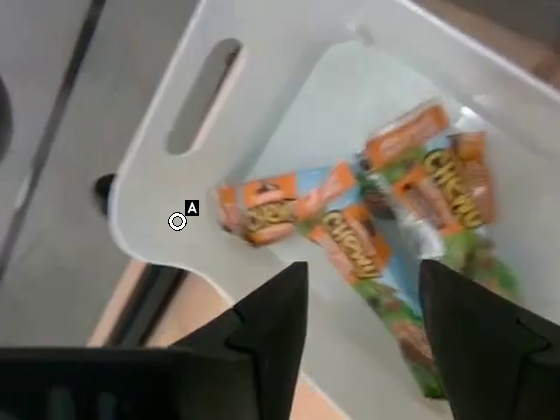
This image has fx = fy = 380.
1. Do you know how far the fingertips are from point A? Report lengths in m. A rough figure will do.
0.10 meters.
